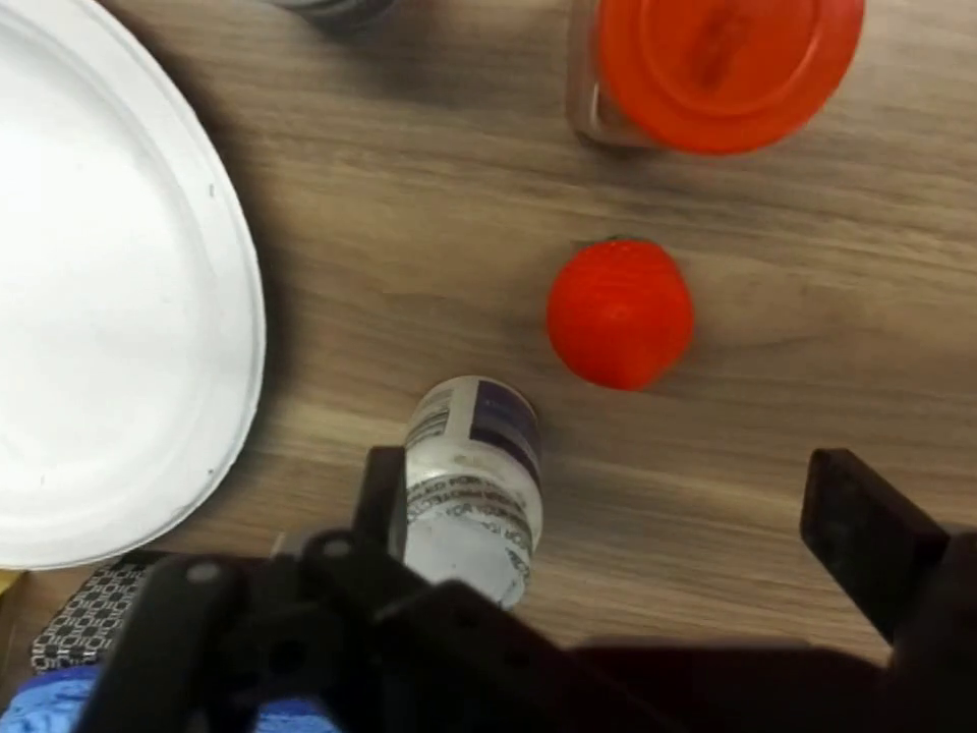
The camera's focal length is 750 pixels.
**How wide do my fingers need to spread to hold the strawberry? A rough figure will do. Tell me briefly.**
A grasp on the strawberry requires a jaw opening of about 4 cm.

**what is distance of the white plate to the camera
A rough figure will do. Tell me briefly.**
The estimated depth of the white plate from the camera is 26 cm.

**What's the depth to the purple-labelled bottle? A rough figure will do. Tell me briefly.**
The camera is separated from the purple-labelled bottle by 19 cm.

